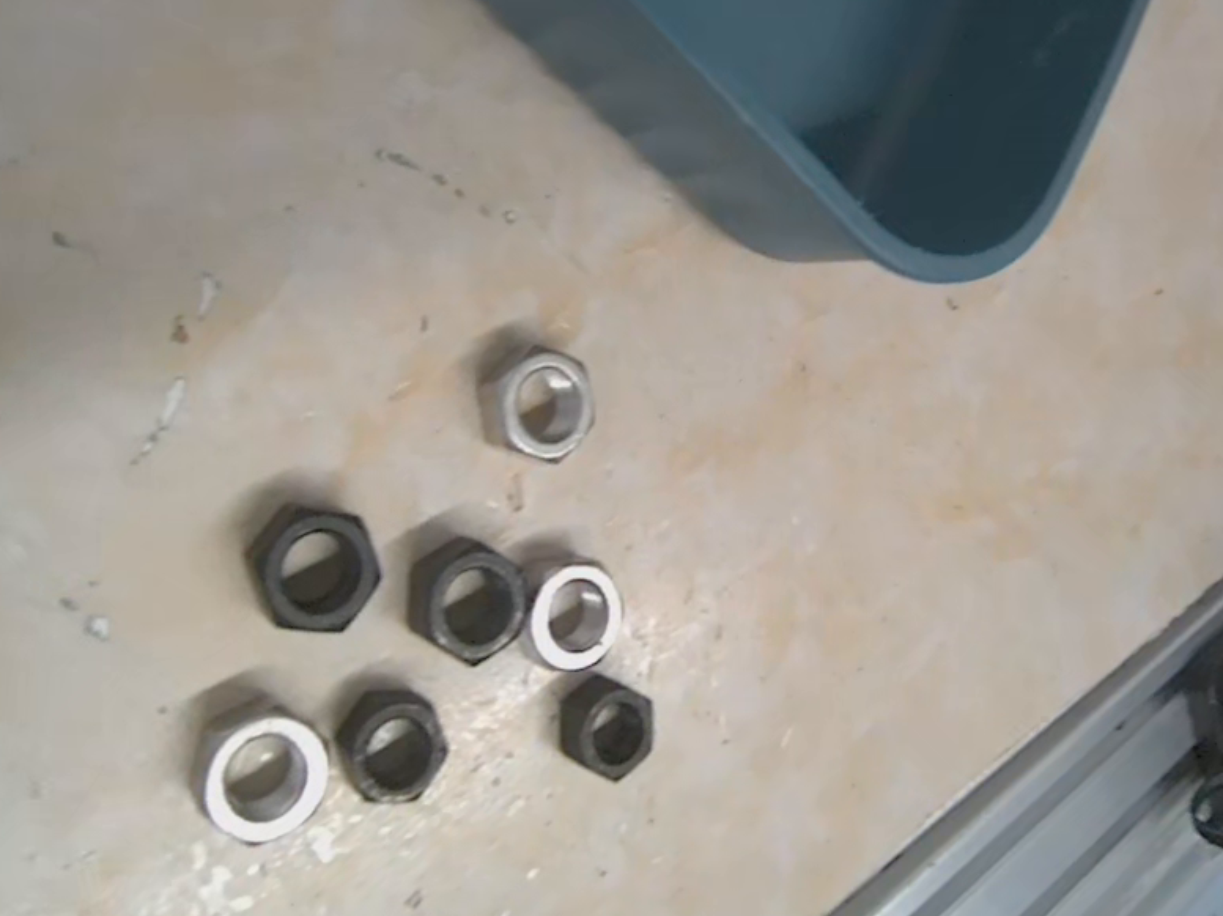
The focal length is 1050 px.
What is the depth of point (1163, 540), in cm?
38.9
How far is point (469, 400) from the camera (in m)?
0.244
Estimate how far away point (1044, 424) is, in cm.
35.2
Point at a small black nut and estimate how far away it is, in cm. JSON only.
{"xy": [465, 609], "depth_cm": 24.1}
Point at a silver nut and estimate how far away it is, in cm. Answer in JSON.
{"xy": [537, 400], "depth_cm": 25.2}
